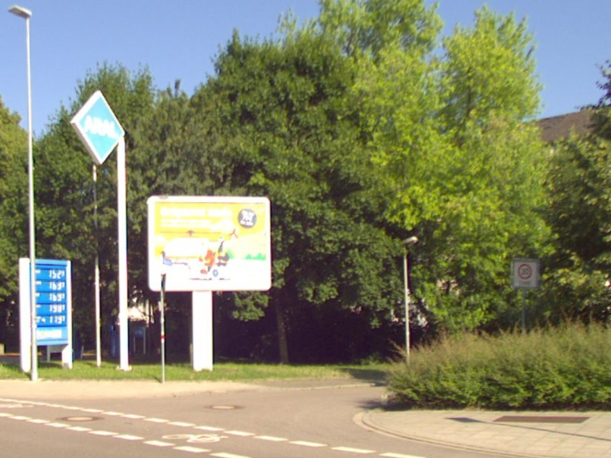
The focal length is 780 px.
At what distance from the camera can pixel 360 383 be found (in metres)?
25.8

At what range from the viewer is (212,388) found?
21.3 metres

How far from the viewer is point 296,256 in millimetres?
30145

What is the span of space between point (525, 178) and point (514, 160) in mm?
793

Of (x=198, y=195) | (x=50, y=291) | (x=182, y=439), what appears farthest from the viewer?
(x=198, y=195)

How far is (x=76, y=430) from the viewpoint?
1176cm

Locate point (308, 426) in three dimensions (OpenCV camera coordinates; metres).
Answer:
(0.05, 3.27, 13.47)

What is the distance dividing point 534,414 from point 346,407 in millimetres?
4235

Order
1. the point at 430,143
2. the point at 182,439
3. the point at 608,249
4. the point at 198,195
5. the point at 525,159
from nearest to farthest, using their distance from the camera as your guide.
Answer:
the point at 182,439 → the point at 608,249 → the point at 198,195 → the point at 430,143 → the point at 525,159

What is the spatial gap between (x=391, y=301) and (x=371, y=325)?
25.1 feet

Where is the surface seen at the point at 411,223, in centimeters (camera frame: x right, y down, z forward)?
(346, -11, 2821)

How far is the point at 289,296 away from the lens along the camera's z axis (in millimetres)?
31198

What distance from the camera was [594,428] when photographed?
1207 centimetres

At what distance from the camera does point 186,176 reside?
1004 inches

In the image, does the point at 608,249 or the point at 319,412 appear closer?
the point at 319,412

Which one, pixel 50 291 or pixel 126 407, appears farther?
pixel 50 291

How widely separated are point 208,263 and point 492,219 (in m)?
10.4

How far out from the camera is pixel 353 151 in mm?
26601

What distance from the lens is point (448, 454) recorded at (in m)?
10.2

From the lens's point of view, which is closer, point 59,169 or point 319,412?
point 319,412

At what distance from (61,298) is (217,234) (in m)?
5.30

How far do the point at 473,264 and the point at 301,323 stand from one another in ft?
30.2

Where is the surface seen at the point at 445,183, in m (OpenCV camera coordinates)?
(4.71, -1.47, 29.50)
